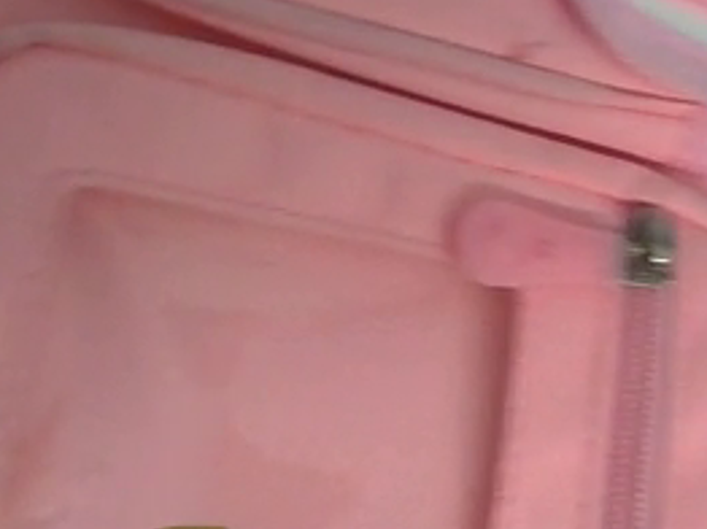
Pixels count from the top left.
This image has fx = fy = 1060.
How long would a straight line from point (22, 419) to point (584, 265) be? I need it in mm.
Estimated: 91 mm.
How long would a straight line from point (476, 157) to point (470, 209) be? I need it in mm.
Estimated: 9 mm.
How long would a straight line from point (468, 336) to point (395, 211) be? I need it in mm.
Estimated: 25 mm.
If I'm looking through this camera, how far away is point (470, 209)? I need it in mm.
Somewhere near 174 mm.
